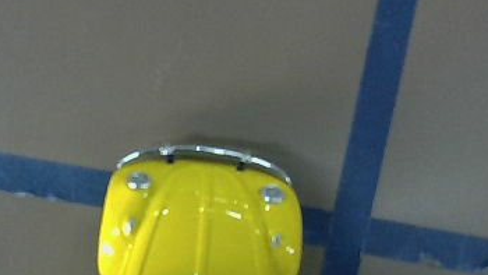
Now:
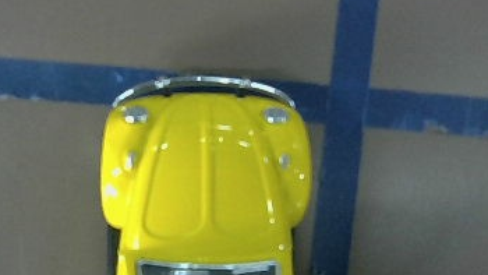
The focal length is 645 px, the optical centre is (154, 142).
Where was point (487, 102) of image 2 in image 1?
[481, 241]
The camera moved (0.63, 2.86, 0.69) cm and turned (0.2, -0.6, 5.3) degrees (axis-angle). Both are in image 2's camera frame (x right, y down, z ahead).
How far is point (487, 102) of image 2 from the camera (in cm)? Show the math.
Match in image 1: (481, 241)
Lens distortion: small
With the camera's turn undone = (481, 241) rotated by (-0.2, 0.6, -5.3) degrees = (498, 213)
Parallax in y = 213 - 102 = 111 px
Pixels from centre = 213 - 142 = 71 px
Depth = (focal length · move down - pixels from centre · move ahead) / parallax = (645 · 2.86 - 71 · 0.69) / 111 = (1844.7 - 48.99) / 111 = 1795.71 / 111 = 16.2 cm
